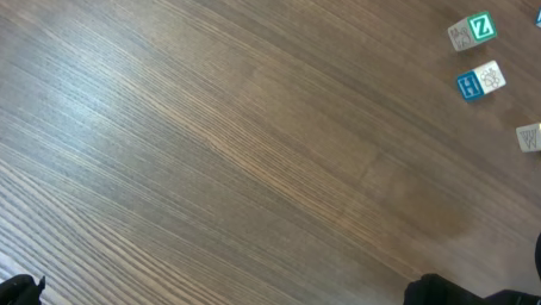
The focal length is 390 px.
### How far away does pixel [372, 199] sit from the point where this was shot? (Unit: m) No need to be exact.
Approximately 0.43 m.

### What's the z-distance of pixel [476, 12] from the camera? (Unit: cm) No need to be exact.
Depth: 50 cm.

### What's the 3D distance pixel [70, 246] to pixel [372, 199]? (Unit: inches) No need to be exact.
Close to 12 in.

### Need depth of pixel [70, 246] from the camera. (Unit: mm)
It's roughly 353 mm from the lens.

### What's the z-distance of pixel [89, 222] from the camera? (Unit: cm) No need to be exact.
Pixel [89, 222] sits about 36 cm away.

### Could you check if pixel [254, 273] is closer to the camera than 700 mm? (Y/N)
Y

